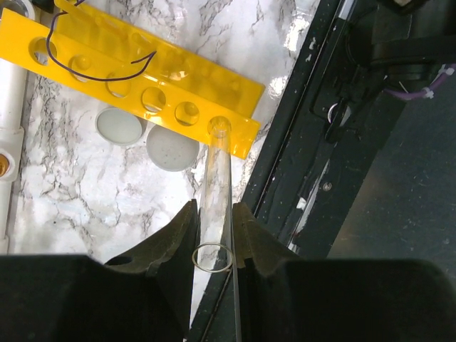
The yellow holed test-tube rack at (93, 53) is on the left or the right of the end effector?
Answer:
left
